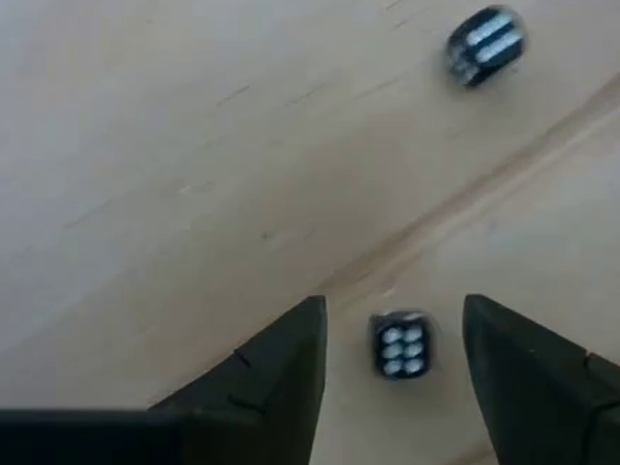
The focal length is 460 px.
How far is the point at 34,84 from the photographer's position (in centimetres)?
12.4

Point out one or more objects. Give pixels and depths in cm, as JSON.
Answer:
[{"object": "small black die", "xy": [398, 347], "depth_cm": 10.8}]

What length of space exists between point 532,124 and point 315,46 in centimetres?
5.9

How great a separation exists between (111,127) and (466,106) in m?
0.09

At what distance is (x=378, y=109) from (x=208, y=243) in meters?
0.06

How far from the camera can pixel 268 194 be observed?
12.0 cm

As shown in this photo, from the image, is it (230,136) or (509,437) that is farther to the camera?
(230,136)

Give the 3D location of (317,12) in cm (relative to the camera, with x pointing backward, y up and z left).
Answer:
(-11.8, 5.6, -0.2)

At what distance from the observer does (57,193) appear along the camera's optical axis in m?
0.12

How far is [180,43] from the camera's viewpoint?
121 mm

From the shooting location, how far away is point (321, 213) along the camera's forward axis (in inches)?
4.68

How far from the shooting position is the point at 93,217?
12.4 cm

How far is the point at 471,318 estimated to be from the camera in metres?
0.10

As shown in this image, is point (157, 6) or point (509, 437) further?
point (157, 6)

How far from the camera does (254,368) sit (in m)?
0.07

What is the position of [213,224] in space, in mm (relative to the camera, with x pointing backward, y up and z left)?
(-121, 2, 25)

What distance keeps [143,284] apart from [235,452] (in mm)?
82
